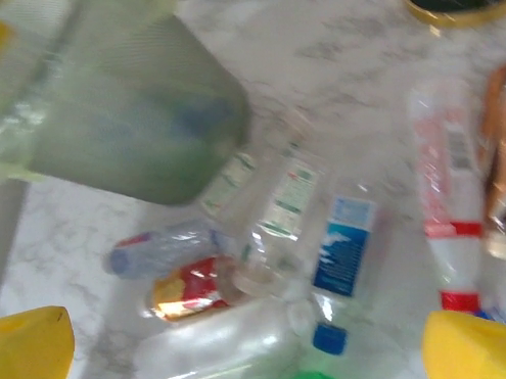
[request] In pixel coordinates with the origin at the top-left and y increasing downward, which has the smaller y value: the blue cap seen at [330, 339] or the bottle seen at [150, 253]?
[reply] The bottle
[request] If objects were handed over in order from the top of the image to the bottom, which of the blue cap seen at [330, 339] or the bottle seen at [150, 253] would be handed over first?
[reply] The bottle
[request] If you packed items into a bag while scanning the picture left to right, would the blue cap seen at [330, 339] go in after the bottle seen at [150, 253]?
[reply] Yes
[request] If you're looking at the bottle seen at [150, 253] in the image and want to look at the blue cap seen at [330, 339] next, which way do you shift your gaze, left or right?
[reply] Right
